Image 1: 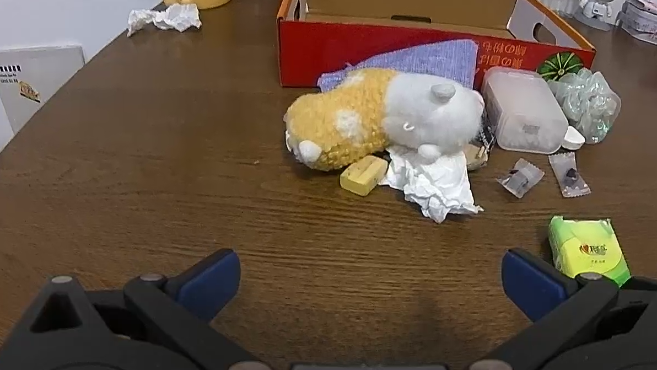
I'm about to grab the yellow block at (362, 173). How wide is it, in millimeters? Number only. 24
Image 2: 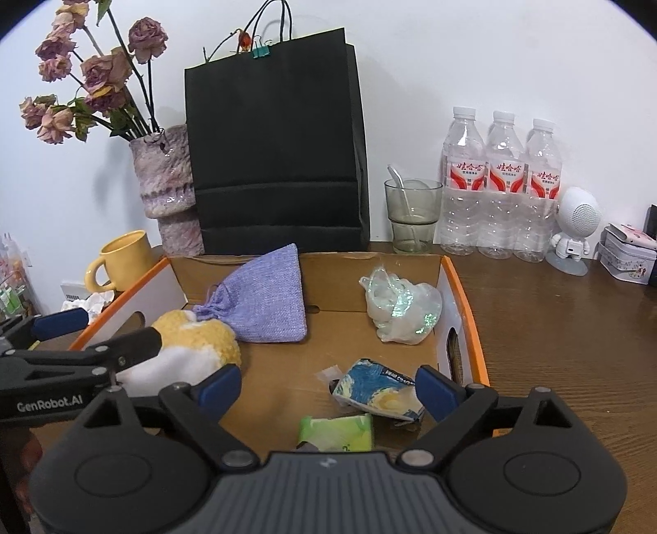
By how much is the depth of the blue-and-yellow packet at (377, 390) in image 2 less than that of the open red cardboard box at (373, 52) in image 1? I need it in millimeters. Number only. 161
